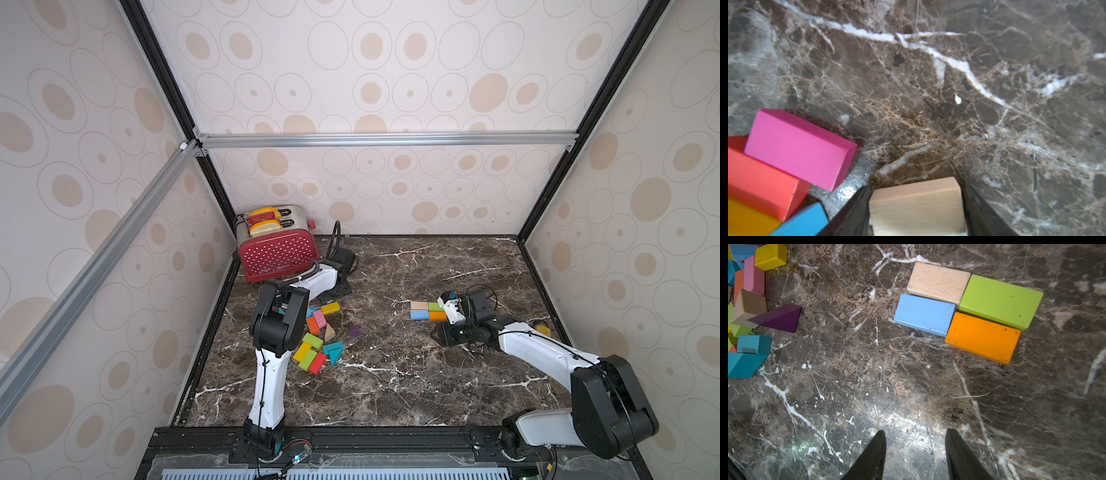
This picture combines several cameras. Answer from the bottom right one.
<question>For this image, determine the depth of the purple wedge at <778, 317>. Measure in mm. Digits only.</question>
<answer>190</answer>
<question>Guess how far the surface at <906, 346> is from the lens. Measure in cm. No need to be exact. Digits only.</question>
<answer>16</answer>
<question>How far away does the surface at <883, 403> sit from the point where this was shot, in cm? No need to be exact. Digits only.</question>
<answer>16</answer>
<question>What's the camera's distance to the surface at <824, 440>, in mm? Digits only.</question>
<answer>185</answer>
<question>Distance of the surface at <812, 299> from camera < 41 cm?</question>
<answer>yep</answer>
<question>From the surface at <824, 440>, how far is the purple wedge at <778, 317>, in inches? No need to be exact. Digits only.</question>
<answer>7</answer>
